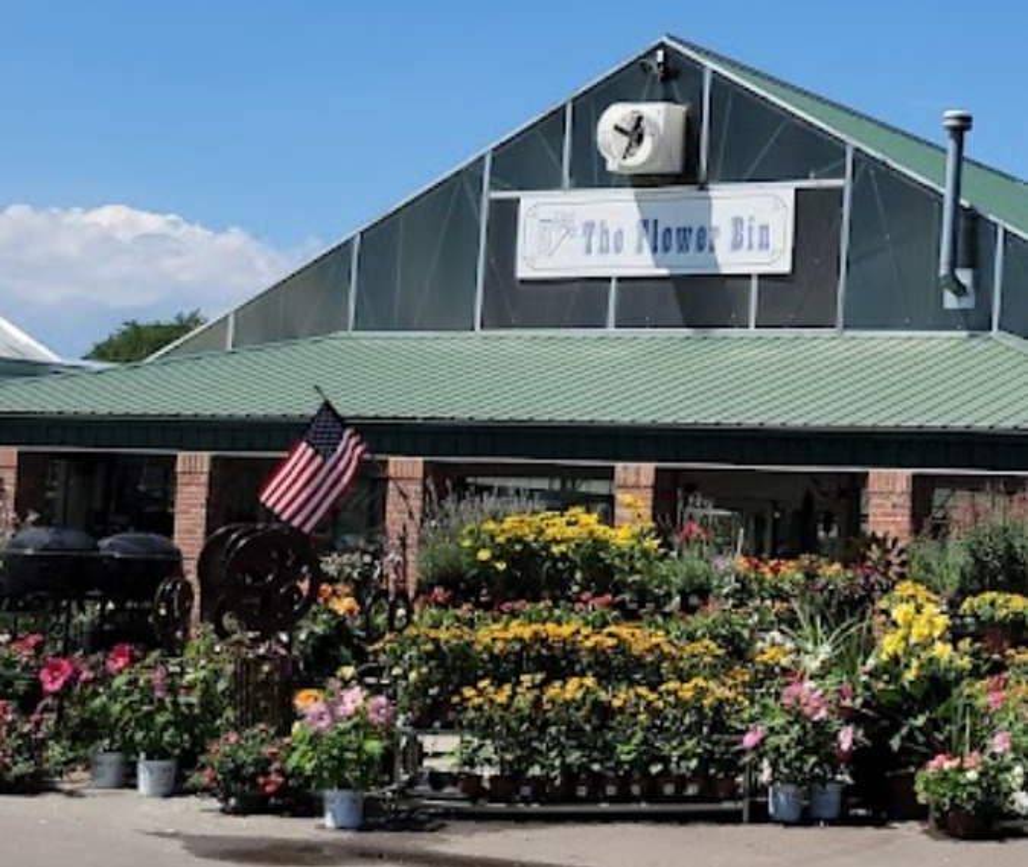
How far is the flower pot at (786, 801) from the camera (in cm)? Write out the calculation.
Opposite edges: (786, 783), (786, 824)
True span ≈ 27.0 cm
Span in pixels = 824 − 783 = 41 px
Focal length ≈ 2040 px
Distance = focal length × true span / span in pixels = 2040 × 27.0 / 41 = 1343.4 cm
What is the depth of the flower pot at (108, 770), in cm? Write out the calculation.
Opposite edges: (108, 751), (108, 789)
True span ≈ 27.6 cm
Span in pixels = 789 − 751 = 38 px
Distance = focal length × true span / span in pixels = 2040 × 27.6 / 38 = 1481.7 cm
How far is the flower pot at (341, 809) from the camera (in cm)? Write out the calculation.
Opposite edges: (322, 809), (364, 809)
True span ≈ 26.5 cm
Span in pixels = 364 − 322 = 42 px
Distance = focal length × true span / span in pixels = 2040 × 26.5 / 42 = 1287.1 cm
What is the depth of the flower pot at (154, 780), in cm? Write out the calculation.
Opposite edges: (136, 777), (176, 777)
True span ≈ 28.2 cm
Span in pixels = 176 − 136 = 40 px
Distance = focal length × true span / span in pixels = 2040 × 28.2 / 40 = 1438.2 cm
